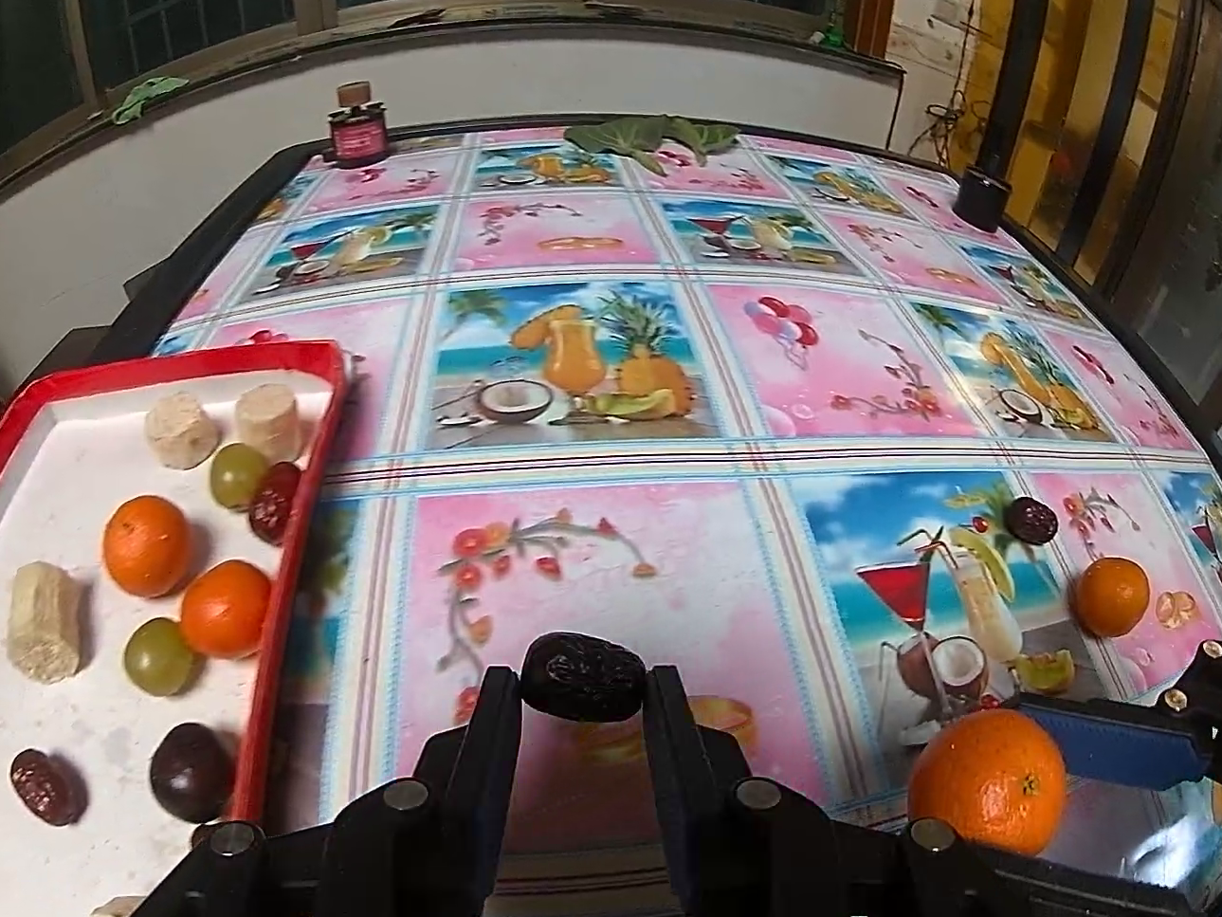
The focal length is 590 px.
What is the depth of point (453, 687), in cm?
17.1
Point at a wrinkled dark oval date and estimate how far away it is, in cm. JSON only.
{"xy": [583, 689], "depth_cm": 11.8}
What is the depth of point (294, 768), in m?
0.151
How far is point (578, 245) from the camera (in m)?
0.341
